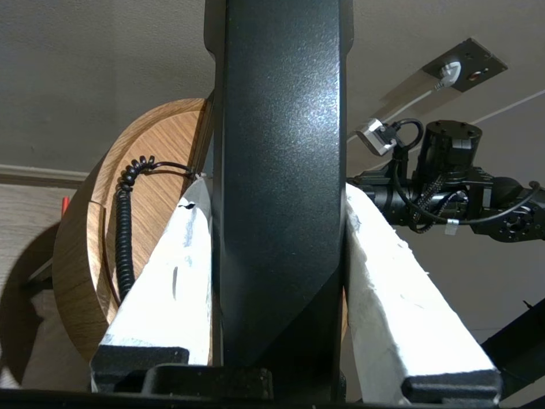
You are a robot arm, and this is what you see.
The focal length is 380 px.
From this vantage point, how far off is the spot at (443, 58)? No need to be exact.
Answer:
Its depth is about 69 centimeters.
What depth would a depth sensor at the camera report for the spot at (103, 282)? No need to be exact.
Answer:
The camera is 34 centimeters from the spot at (103, 282).
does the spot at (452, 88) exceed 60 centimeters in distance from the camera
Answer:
yep
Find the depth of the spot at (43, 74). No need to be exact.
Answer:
Its depth is about 48 centimeters.
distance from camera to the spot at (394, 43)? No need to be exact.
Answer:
Around 64 centimeters.
